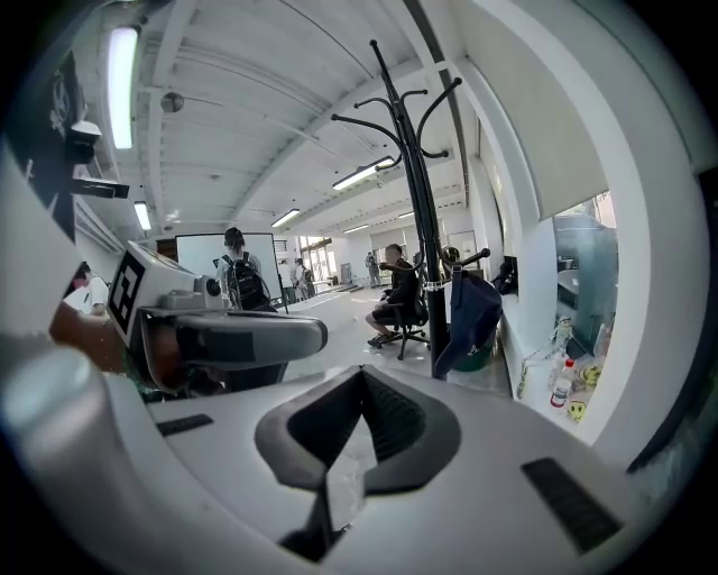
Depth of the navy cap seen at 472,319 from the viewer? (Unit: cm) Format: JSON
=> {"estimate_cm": 32.8}
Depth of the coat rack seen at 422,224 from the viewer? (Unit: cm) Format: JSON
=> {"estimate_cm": 42.5}
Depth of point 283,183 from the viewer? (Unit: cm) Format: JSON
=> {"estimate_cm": 284.7}
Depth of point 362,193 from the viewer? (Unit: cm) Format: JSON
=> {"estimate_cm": 349.7}
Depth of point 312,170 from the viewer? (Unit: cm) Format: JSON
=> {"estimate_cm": 265.5}
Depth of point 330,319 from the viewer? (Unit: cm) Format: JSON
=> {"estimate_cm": 300.2}
